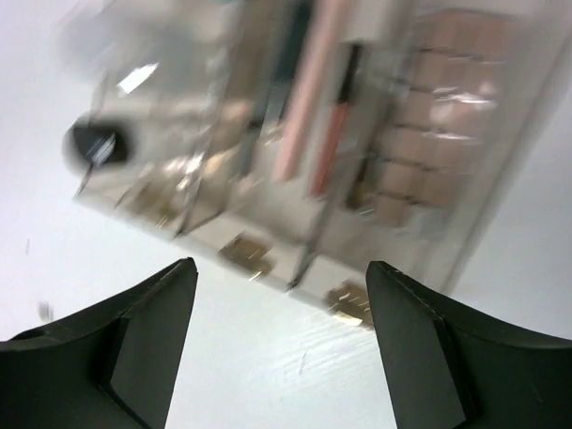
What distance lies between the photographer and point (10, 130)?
0.327 m

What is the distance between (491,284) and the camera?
0.249 meters

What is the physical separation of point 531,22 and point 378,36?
3.27 inches

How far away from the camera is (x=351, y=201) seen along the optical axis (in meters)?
0.259

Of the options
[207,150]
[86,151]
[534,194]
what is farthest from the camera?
[207,150]

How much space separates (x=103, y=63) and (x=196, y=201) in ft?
0.481

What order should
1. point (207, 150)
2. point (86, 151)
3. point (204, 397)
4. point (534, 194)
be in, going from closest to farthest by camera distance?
point (86, 151) < point (534, 194) < point (207, 150) < point (204, 397)

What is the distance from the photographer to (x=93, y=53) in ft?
0.940

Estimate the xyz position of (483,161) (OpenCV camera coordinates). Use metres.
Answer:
(0.124, -0.033, 0.233)

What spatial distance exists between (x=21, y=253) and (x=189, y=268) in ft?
1.042

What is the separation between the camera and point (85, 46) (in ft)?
0.942

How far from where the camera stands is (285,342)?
304 mm

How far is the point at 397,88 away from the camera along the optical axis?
0.770ft

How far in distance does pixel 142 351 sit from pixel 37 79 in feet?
1.020

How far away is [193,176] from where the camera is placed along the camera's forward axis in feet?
0.944

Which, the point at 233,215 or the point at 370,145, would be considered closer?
the point at 370,145

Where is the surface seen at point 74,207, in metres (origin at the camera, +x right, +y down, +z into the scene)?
(-0.191, -0.006, 0.329)

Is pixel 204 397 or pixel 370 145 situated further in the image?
pixel 204 397

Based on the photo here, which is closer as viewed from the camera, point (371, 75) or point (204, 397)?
point (371, 75)

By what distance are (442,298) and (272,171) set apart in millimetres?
185

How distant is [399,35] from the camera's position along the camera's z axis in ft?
0.745

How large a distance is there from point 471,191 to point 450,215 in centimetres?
2.0

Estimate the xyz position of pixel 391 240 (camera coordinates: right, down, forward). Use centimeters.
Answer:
(7.3, 1.8, 26.0)
